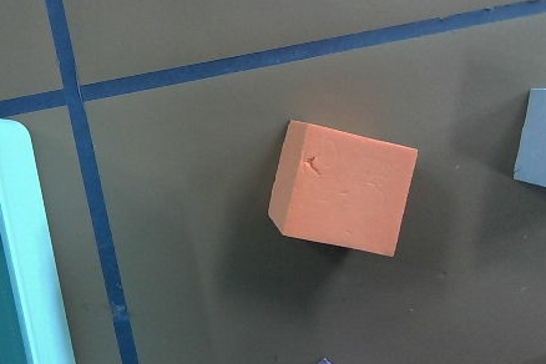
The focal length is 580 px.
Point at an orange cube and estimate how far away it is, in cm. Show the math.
Position in the image: (340, 186)
Edge pixels: (328, 242), (353, 134)
Size in pixels = √((353 - 328)² + (242 - 134)²) = 111 px
Physical size ≈ 5.9 cm
Depth = focal length · physical size / size in pixels = 580 · 5.9 / 111 = 30.8 cm
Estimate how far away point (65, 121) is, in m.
0.347
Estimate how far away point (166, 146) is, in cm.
35.4
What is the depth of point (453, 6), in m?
0.372
